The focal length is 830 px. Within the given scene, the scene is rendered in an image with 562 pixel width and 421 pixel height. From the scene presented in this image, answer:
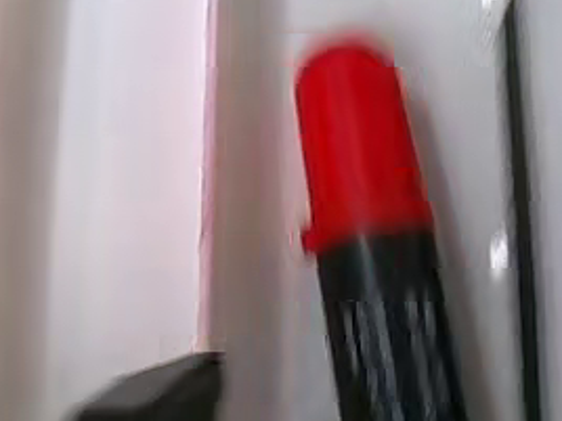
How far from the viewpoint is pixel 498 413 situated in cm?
12.7

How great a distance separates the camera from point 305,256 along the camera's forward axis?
0.14m

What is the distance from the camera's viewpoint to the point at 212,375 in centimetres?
10.4

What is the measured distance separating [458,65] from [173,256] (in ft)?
0.20

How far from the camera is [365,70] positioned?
0.447 ft

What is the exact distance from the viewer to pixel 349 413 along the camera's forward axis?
4.66 inches

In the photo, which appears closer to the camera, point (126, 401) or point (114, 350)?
point (126, 401)

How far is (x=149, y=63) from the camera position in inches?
5.98

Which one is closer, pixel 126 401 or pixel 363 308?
pixel 126 401

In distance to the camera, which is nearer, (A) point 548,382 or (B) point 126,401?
(B) point 126,401

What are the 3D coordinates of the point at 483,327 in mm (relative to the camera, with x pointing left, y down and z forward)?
(-33, 19, 133)

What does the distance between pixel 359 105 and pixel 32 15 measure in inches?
2.38

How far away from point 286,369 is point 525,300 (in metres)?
0.04

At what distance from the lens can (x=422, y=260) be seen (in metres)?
0.12

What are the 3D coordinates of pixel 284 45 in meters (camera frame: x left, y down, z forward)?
(-0.001, -0.029, 0.152)

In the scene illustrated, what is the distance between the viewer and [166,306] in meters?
0.14

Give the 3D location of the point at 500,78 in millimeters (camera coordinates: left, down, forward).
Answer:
(-39, -24, 147)

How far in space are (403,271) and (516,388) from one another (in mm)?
28

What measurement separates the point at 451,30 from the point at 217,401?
83mm

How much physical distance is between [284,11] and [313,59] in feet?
0.06

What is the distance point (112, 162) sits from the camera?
0.15 m
